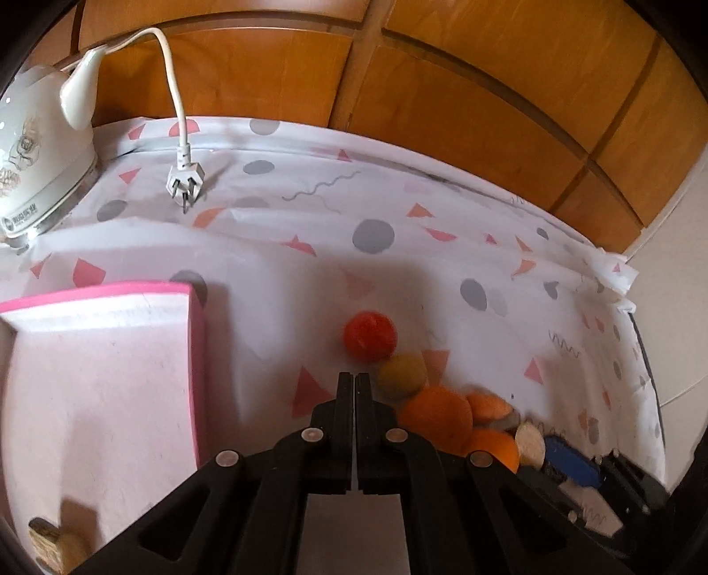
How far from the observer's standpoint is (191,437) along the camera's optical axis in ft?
0.326

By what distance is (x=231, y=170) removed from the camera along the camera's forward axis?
8.50 inches

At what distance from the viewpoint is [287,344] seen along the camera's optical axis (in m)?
0.141

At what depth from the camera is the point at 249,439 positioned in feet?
0.358

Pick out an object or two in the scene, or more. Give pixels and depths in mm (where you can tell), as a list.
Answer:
- pink tray [102,376]
- fruits [370,336]: 142 mm
- white kettle [40,164]

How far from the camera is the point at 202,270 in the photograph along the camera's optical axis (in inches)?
5.53

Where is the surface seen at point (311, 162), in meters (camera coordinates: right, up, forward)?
(-0.040, 0.146, 0.243)

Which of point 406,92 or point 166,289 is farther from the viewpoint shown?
point 406,92

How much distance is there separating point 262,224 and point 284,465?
15.5 centimetres

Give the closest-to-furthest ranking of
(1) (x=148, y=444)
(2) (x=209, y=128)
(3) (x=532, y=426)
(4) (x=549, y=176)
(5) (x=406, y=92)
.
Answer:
1. (1) (x=148, y=444)
2. (3) (x=532, y=426)
3. (2) (x=209, y=128)
4. (5) (x=406, y=92)
5. (4) (x=549, y=176)

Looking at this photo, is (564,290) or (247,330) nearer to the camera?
(247,330)

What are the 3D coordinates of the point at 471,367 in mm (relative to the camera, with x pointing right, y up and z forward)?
(85, -42, 176)

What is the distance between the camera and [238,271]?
146mm

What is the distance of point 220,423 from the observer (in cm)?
10.8

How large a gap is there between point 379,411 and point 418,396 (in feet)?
0.122

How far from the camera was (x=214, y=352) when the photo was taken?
124 millimetres

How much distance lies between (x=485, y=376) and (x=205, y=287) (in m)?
0.193

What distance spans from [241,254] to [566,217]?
20.85 inches
